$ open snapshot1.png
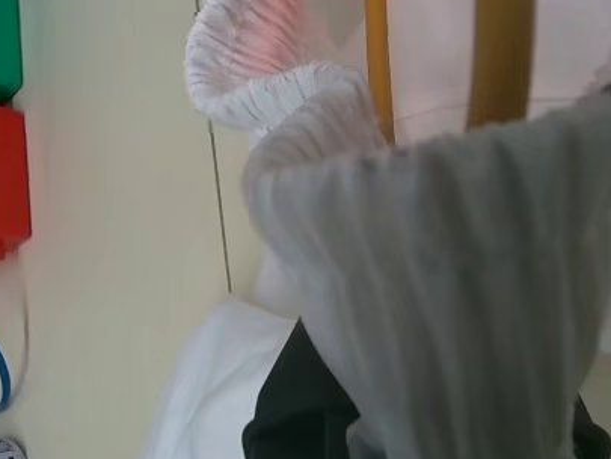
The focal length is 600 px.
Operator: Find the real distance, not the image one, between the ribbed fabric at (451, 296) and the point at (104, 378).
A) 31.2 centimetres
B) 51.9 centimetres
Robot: A
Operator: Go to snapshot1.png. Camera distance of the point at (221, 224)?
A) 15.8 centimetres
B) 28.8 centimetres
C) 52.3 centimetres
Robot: B
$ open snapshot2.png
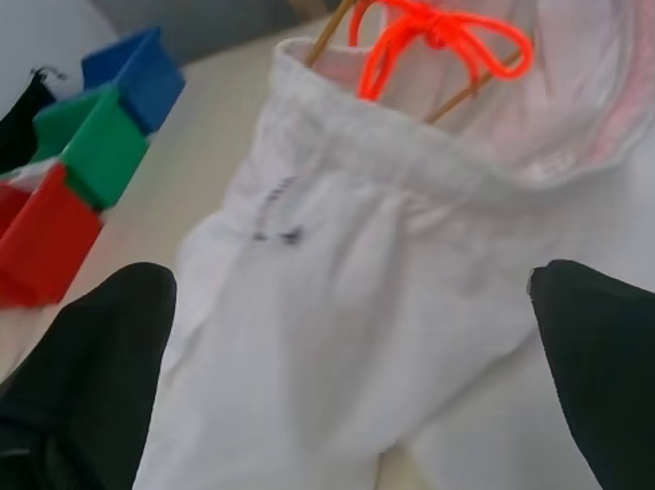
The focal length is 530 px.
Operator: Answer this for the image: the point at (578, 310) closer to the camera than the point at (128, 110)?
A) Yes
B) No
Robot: A
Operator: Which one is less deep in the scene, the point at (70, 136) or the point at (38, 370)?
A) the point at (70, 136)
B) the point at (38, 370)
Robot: B
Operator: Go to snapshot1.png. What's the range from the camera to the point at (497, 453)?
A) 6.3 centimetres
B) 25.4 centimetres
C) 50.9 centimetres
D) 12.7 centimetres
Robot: A
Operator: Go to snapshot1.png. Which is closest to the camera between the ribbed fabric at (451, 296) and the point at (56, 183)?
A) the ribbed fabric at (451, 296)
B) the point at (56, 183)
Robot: A
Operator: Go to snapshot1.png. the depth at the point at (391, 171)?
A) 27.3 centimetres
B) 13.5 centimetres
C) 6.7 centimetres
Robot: C
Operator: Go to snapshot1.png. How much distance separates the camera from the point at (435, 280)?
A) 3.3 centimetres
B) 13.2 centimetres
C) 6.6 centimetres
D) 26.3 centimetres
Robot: C
